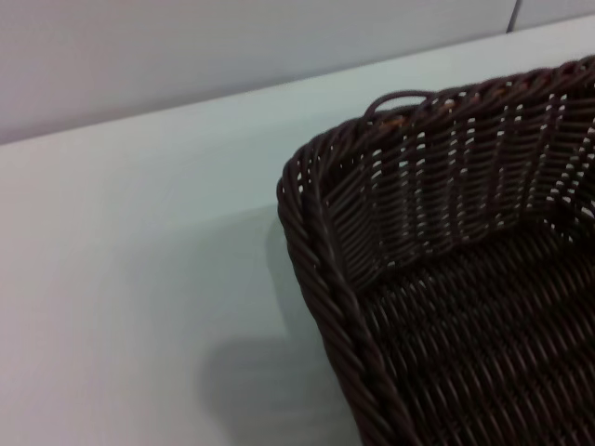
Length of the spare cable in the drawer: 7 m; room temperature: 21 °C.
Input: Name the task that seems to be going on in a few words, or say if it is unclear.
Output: Unclear; no action is visible
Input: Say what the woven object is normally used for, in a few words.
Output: Holding or storing things
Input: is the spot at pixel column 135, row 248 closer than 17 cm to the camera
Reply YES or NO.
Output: NO
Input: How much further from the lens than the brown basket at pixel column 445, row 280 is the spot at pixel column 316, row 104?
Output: Roughly 7.6 cm
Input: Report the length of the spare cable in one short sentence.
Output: The spare cable is 7 m long.
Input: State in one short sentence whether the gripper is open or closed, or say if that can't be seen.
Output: The gripper isn't visible, so it can't be told whether it is open or closed.
